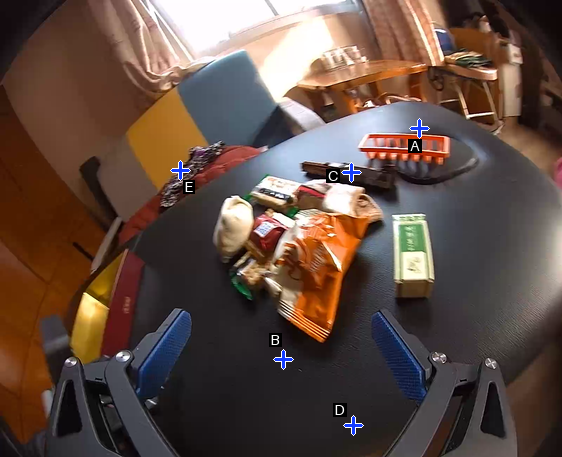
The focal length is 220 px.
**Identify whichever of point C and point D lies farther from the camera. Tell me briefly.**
Farther: point C

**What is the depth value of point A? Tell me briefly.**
Around 0.300 metres.

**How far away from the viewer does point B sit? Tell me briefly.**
0.177 metres from the camera.

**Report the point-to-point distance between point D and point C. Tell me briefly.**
Looks like 0.284 metres.

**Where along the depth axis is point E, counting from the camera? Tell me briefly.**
0.826 metres.

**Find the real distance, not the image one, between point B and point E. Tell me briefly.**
approx 0.893 metres

